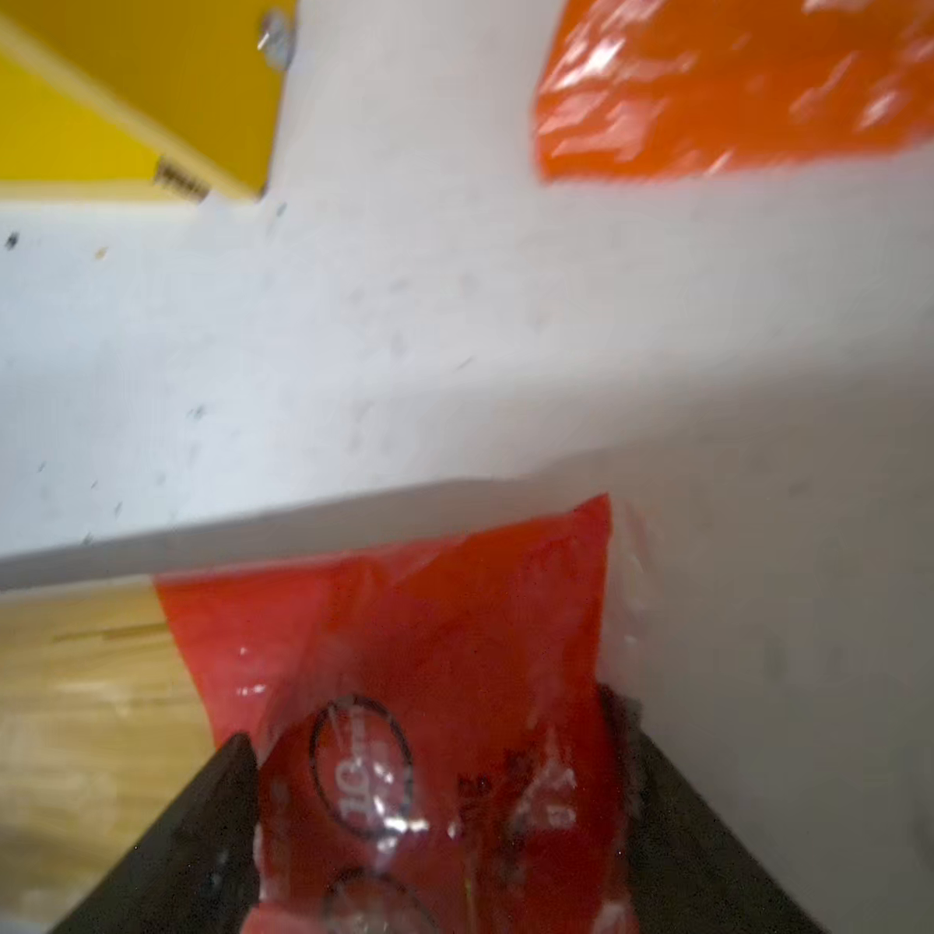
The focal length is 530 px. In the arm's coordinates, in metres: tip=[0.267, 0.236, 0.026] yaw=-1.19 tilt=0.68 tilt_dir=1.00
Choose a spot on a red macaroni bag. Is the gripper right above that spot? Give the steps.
Red macaroni bag: at (681, 86)
Where the gripper would land: (430, 758)
Gap right in the picture ≈ 0.045 m
Gap up in the picture ≈ 0.106 m
Picture right, in the arm's axes = (cos(yaw), sin(yaw)) = (cos(-1.19), sin(-1.19)) = (0.372, -0.928)
Picture up, in the arm's axes = (-sin(yaw), cos(yaw)) = (0.928, 0.372)
Move = gap right × picture right + gap up × picture up = 0.045 × (0.372, -0.928) + 0.106 × (0.928, 0.372) = (0.115, -0.002) m
Target = tip + move = (0.267, 0.236) + (0.115, -0.002) = (0.382, 0.234) m
Length of the move = √(0.115² + (-0.002)²) = 0.115 m
Lined up (within 0.02 m)? 0.115 ≥ 0.02, so no
